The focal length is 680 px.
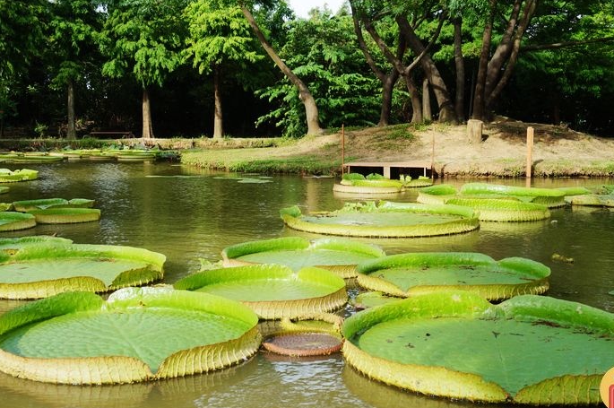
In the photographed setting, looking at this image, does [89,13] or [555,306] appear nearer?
[555,306]

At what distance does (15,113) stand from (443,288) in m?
29.5

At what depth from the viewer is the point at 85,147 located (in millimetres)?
29901

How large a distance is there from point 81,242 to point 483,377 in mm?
5816

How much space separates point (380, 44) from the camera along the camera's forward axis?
2175cm

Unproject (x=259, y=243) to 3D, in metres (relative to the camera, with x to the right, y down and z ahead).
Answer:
(-0.46, 0.38, 6.51)

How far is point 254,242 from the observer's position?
21.3 feet

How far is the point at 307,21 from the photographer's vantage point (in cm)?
2787

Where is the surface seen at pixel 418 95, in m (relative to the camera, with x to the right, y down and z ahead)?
(3.70, -3.61, 22.66)

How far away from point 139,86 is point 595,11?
21.3 meters

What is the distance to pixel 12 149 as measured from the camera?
29406 mm

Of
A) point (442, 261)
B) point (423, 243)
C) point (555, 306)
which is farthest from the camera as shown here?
point (423, 243)

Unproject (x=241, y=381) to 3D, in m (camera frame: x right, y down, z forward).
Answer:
(-0.37, 0.99, 3.80)

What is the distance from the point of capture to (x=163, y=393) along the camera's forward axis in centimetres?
363

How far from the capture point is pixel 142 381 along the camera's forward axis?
3.73 metres

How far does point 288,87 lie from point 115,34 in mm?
9094

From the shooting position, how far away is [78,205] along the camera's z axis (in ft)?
33.2

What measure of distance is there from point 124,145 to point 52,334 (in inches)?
1050

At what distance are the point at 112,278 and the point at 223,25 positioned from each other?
24.9 meters

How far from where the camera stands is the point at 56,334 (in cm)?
413

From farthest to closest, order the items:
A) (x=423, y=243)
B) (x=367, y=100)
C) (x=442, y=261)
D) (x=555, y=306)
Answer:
(x=367, y=100)
(x=423, y=243)
(x=442, y=261)
(x=555, y=306)

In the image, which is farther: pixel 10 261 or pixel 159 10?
pixel 159 10

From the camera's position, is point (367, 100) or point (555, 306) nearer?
point (555, 306)
